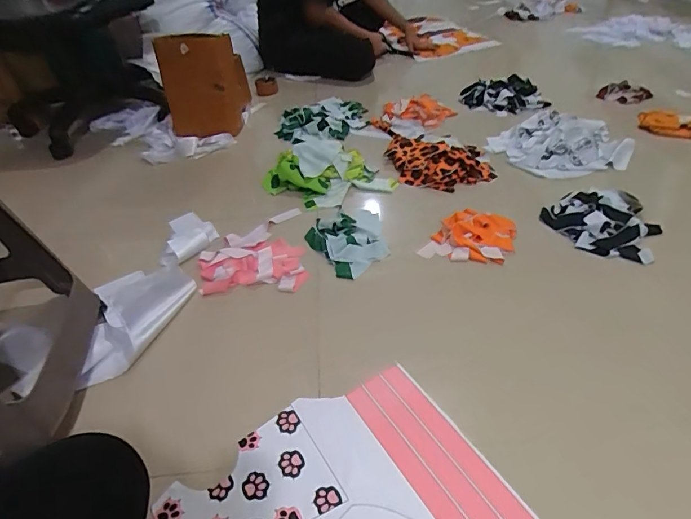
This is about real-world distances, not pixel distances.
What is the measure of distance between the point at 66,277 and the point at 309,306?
1.383 feet

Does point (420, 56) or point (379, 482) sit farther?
point (420, 56)

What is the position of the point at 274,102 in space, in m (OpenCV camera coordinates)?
(-0.260, -0.576, 1.653)

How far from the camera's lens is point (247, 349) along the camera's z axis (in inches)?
30.22

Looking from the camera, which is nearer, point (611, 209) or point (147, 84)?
point (611, 209)

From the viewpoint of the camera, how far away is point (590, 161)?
108.1cm

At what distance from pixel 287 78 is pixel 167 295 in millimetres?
1149

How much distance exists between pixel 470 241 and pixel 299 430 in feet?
1.603

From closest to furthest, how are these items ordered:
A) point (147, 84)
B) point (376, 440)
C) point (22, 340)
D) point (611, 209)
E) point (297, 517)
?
1. point (297, 517)
2. point (376, 440)
3. point (22, 340)
4. point (611, 209)
5. point (147, 84)

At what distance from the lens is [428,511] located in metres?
0.538

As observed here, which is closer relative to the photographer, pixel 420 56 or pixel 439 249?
pixel 439 249

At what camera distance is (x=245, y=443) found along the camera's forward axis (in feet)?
2.047

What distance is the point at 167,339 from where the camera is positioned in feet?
2.562

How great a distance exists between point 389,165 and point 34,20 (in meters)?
1.033

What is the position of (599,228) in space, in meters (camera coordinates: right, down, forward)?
(0.498, -0.061, 0.881)

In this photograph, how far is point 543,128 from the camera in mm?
1137

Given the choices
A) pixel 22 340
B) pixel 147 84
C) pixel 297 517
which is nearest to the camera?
pixel 297 517

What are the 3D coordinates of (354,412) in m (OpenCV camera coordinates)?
(0.013, 0.220, 0.649)

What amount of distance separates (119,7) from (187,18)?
32.3 cm

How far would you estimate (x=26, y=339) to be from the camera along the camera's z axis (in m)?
0.797

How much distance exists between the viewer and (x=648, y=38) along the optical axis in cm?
174.1

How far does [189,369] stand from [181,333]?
0.275 feet

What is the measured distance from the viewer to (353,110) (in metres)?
1.430
